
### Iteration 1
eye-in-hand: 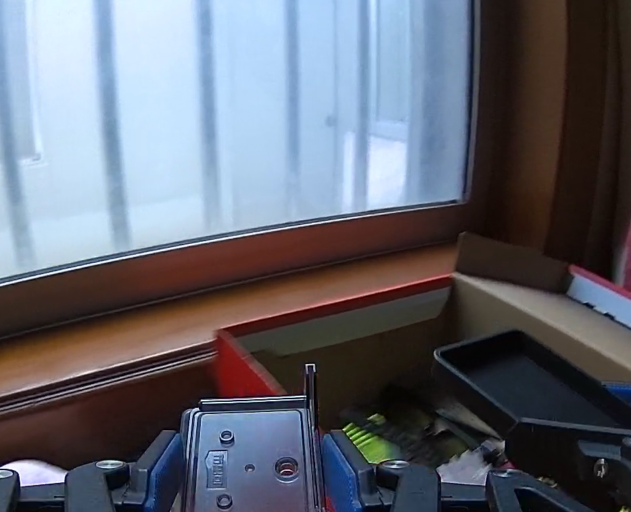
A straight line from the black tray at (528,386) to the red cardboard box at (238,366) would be 20.7cm long.
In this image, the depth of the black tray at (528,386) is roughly 17.5cm.

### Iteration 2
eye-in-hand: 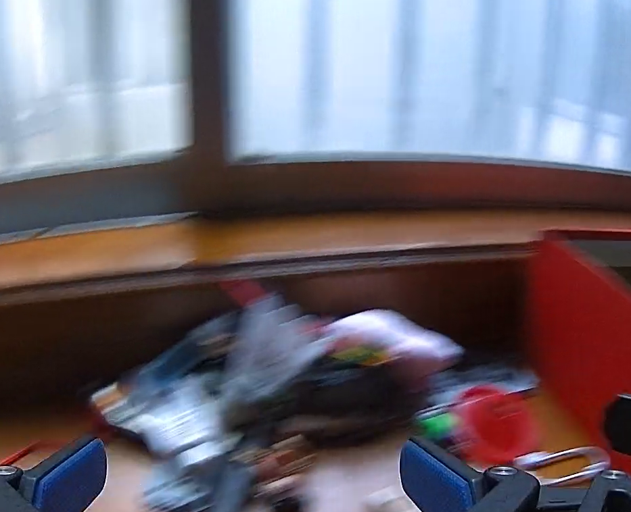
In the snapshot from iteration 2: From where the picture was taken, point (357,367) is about 33.6cm away.
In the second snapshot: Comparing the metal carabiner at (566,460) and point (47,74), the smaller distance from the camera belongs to the metal carabiner at (566,460).
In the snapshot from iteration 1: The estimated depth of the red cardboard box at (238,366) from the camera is 33.1cm.
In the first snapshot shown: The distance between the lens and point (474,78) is 59.7cm.
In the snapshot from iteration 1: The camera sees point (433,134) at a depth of 70.3cm.
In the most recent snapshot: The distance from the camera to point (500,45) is 61.1cm.
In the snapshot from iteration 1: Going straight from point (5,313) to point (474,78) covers 58.3cm.
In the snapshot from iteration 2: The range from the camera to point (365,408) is 33.8cm.
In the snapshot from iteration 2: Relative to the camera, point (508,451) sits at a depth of 32.4cm.
